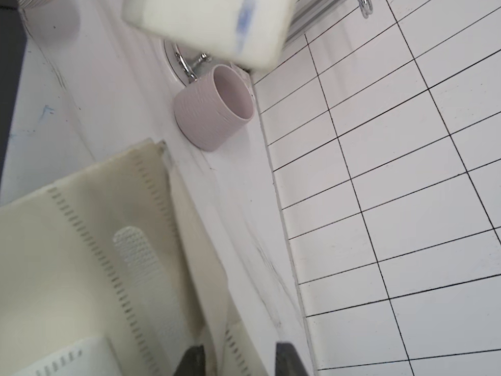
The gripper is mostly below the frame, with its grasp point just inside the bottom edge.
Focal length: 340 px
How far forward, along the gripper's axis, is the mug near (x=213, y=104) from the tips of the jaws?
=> about 40.7 cm
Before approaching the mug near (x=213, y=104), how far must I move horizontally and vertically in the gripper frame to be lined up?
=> 4.0 cm to the left, then 5.1 cm down
